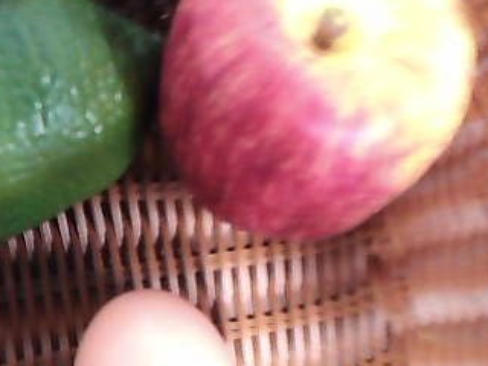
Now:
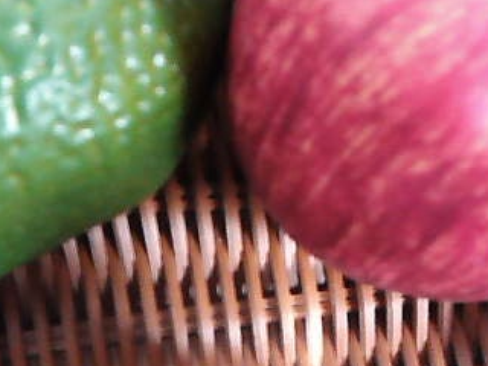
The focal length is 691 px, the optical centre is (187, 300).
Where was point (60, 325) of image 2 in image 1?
[56, 275]
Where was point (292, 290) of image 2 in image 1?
[211, 251]
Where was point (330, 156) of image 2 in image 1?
[208, 143]
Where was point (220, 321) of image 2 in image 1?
[163, 271]
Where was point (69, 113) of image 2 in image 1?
[70, 123]
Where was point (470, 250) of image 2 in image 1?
[285, 192]
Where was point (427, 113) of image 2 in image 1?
[247, 117]
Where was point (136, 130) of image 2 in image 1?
[106, 134]
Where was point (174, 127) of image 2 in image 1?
[128, 135]
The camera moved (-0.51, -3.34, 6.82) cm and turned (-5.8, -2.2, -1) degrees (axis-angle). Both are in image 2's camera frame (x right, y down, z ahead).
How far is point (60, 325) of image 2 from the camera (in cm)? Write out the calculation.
In image 1: (56, 275)
Lens distortion: small
With the camera's turn undone = (56, 275) rotated by (5.8, 2.2, 1) degrees = (83, 203)
Shift in y = 203 − 325 = -122 px
Pixels from centre = 203 − 300 = -97 px
Depth = (focal length × move down − pixels from centre × move ahead) ÷ shift = (691 × (-3.34) − (-97) × 6.82) ÷ (-122) = (-2307.94 − (-661.54)) ÷ (-122) = -1646.4 ÷ (-122) = 13.5 cm
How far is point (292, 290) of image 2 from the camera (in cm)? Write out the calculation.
In image 1: (211, 251)
Lens distortion: small
With the camera's turn undone = (211, 251) rotated by (5.8, 2.2, 1) degrees = (240, 180)
Shift in y = 180 − 290 = -110 px
Pixels from centre = 180 − 300 = -120 px
Depth = (focal length × move down − pixels from centre × move ahead) ÷ shift = (691 × (-3.34) − (-120) × 6.82) ÷ (-110) = (-2307.94 − (-818.4)) ÷ (-110) = -1489.54 ÷ (-110) = 13.5 cm
